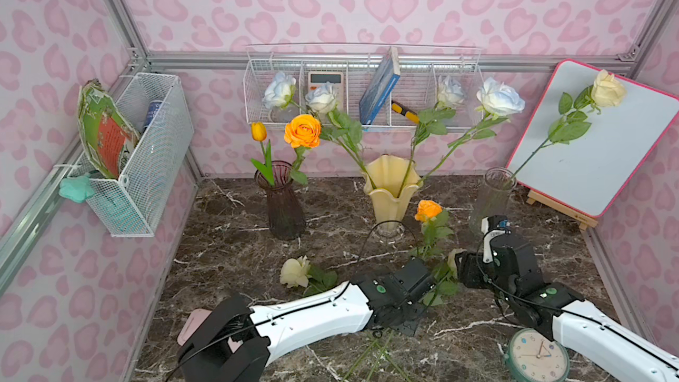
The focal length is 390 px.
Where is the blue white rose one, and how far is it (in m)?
(279, 93), 0.805 m
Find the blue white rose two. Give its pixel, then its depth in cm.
(449, 92), 83.8 cm
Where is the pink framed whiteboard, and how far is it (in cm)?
(602, 173), 96.7 cm
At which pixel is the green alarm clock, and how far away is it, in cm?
(536, 367), 82.8 cm
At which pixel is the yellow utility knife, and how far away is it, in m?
(408, 114), 0.991 m
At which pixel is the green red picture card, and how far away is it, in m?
(105, 131), 0.762 m
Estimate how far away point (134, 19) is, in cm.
89.8
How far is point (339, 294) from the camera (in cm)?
57.2
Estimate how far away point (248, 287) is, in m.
0.991
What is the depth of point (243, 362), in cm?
43.5
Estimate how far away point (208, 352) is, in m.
0.487
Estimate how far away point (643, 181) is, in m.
0.982
